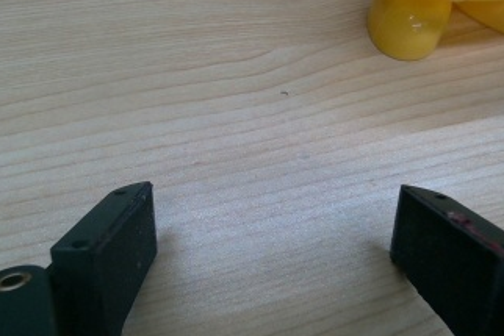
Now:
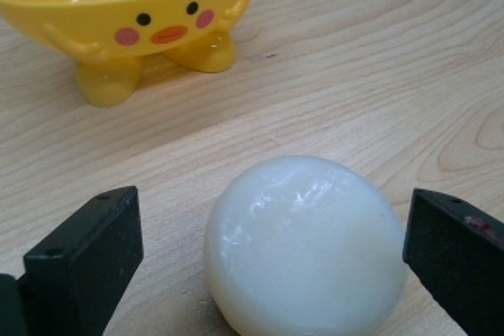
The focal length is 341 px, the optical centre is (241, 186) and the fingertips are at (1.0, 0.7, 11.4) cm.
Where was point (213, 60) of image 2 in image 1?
out of view
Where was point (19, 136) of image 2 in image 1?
[311, 76]
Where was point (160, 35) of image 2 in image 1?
out of view
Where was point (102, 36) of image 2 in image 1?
out of view
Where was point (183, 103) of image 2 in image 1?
[499, 73]
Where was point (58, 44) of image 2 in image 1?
out of view
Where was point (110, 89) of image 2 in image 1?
[419, 40]
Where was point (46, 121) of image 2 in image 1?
[338, 64]
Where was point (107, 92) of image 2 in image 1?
[414, 43]
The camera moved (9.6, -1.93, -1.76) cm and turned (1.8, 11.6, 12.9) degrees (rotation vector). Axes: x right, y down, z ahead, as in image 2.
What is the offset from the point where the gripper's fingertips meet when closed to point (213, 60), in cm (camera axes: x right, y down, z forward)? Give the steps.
Match in image 1: out of view, so can't triangulate
Depth by eye ≈ 18.7 cm
Right of the camera = (x - centre x) × depth / focal length = (213 - 241) × 18.7 / 341 = -1.5 cm
Down from the camera = (y - centre y) × depth / focal length = (60 - 186) × 18.7 / 341 = -6.9 cm
From the fingertips = (right, down, depth) - fingertips = (-1.5, -6.9, 18.7) - (1.0, 0.7, 11.4) = (-2.5, -7.6, 7.3) cm
If I closed now, would that point be between the fingertips? no
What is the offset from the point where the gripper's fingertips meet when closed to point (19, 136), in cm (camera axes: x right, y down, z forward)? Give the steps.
Match in image 1: (311, 76)
Lens distortion: small
With the camera's turn undone = (311, 76) rotated by (-1.8, -11.6, -12.9) degrees = (217, 84)
Disparity in x = 217 - 19 = 198 px
Pixels from centre = 217 - 241 = -24 px
Depth = (focal length × move right - pixels from centre × move ahead) / disparity = (341 × 9.6 - (-24) × (-1.76)) / 198 = (3273.6 - 42.24) / 198 = 3231.36 / 198 = 16.3 cm
Right of the camera = (x - centre x) × depth / focal length = (19 - 241) × 16.3 / 341 = -10.6 cm
Down from the camera = (y - centre y) × depth / focal length = (136 - 186) × 16.3 / 341 = -2.4 cm
From the fingertips = (right, down, depth) - fingertips = (-10.6, -2.4, 16.3) - (1.0, 0.7, 11.4) = (-11.6, -3.1, 4.9) cm
If I closed now, would that point be between the fingertips? no
